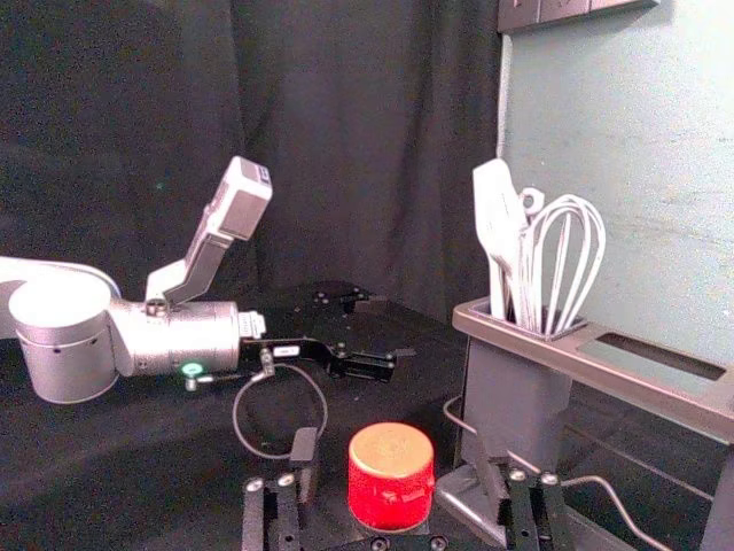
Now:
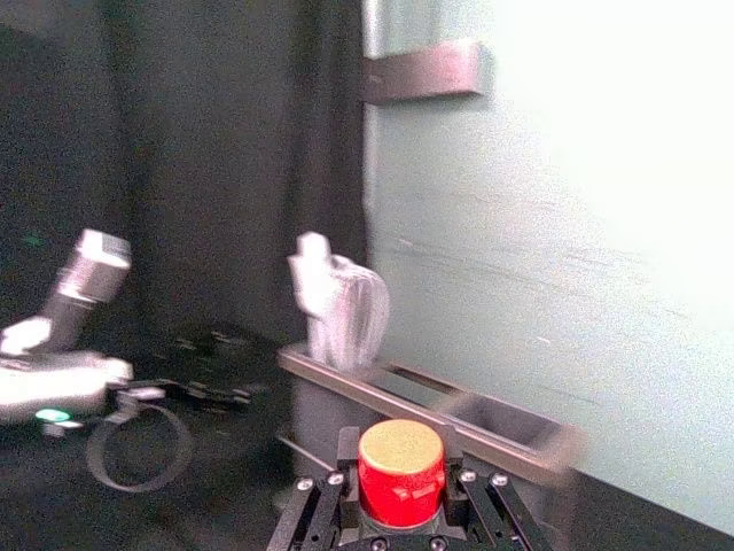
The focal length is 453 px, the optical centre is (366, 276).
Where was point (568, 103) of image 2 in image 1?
out of view
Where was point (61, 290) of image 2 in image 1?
[202, 226]
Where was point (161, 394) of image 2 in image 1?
[296, 352]
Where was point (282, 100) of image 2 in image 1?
[406, 34]
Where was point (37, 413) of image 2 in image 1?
[173, 365]
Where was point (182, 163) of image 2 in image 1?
[301, 108]
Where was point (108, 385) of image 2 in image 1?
[242, 339]
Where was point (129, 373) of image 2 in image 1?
[262, 327]
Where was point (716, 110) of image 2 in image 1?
out of view
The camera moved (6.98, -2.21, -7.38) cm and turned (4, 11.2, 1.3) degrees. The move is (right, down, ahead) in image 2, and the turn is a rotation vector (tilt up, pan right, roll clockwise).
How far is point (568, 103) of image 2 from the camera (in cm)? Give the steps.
In image 1: out of view, so can't triangulate
Estimated depth ≈ 72.3 cm
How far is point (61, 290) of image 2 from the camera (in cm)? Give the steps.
In image 1: (202, 226)
Lens distortion: small
Corrected for the turn = (202, 226) rotated by (-4, -11.2, -1.3) degrees = (93, 260)
Shift in x = 93 − 61 = 32 px
Pixels from centre = 93 − 366 = -273 px
Depth = (focal length × move right − pixels from centre × move ahead) ÷ shift = (453 × 6.98 − (-273) × (-7.38)) ÷ 32 = (3161.94 − 2014.74) ÷ 32 = 1147.2 ÷ 32 = 35.9 cm
